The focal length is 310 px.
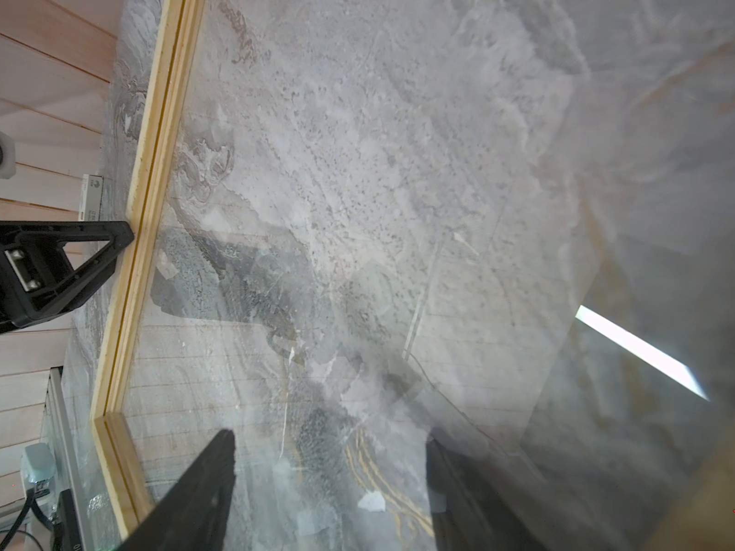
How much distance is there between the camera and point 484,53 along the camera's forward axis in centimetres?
9.9

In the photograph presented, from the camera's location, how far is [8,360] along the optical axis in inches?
16.77

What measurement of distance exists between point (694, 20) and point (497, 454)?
106 millimetres

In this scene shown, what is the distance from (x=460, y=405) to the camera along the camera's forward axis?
0.326 ft

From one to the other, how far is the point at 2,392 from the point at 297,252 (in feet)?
2.203

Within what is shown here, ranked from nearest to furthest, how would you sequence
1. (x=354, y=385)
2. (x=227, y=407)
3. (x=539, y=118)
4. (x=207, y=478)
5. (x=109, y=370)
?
(x=207, y=478), (x=539, y=118), (x=354, y=385), (x=227, y=407), (x=109, y=370)

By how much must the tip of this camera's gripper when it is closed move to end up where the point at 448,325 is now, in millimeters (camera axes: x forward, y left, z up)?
(8, -38, 34)

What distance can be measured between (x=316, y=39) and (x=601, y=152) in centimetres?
12.4

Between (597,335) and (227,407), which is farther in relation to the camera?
(227,407)

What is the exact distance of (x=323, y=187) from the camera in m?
0.134

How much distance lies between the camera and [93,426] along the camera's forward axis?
0.252 metres

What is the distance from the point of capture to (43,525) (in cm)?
36.1

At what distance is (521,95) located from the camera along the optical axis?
9.3 cm

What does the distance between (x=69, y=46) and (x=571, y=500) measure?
59.8 centimetres

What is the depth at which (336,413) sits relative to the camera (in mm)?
126

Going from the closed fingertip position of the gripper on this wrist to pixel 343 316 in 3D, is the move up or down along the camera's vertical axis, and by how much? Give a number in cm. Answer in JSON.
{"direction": "up", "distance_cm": 3.3}

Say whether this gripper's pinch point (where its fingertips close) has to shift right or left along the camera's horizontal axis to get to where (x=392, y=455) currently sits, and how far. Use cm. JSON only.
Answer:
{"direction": "right", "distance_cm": 2.1}

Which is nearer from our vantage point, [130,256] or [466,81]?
[466,81]

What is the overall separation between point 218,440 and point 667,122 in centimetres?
13.2

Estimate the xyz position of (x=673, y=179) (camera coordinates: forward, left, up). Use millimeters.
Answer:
(77, -66, 20)

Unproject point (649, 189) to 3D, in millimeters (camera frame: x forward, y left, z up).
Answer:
(79, -63, 18)

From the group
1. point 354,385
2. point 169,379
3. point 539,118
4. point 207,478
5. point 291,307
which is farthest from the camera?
point 169,379

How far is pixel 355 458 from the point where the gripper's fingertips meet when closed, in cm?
3.2

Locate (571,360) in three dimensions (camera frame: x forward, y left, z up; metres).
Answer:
(0.085, -0.051, -0.020)

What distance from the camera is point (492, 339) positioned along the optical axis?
3.75 inches

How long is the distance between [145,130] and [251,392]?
202 mm

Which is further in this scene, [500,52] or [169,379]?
[169,379]
